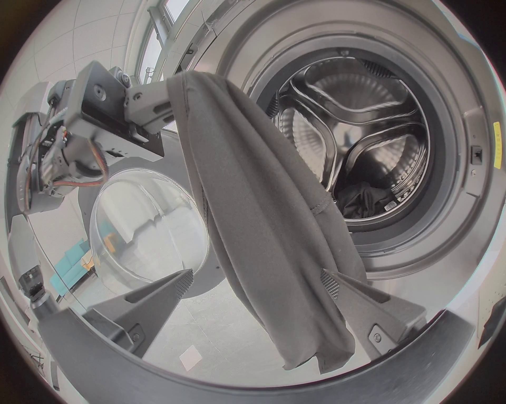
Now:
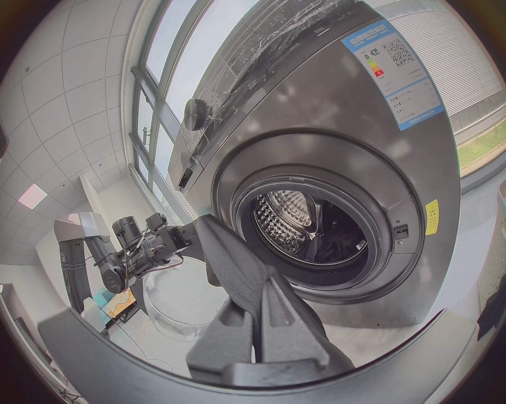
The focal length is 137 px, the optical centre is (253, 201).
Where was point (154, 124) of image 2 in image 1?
[159, 64]
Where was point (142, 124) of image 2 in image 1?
[146, 65]
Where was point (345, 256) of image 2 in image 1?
[372, 215]
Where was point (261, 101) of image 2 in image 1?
out of view
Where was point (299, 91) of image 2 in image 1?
out of view
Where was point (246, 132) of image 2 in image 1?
out of view
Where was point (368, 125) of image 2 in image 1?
out of view
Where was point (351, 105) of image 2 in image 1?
out of view
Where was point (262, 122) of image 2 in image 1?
out of view
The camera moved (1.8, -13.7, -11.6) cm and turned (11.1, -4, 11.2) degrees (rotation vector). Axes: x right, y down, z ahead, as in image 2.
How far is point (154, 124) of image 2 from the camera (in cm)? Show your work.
Match in image 1: (159, 64)
Lens distortion: too large to triangulate
Estimated depth ≈ 150.7 cm
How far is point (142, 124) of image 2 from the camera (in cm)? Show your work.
Match in image 1: (146, 65)
Lens distortion: too large to triangulate
Estimated depth ≈ 176.6 cm
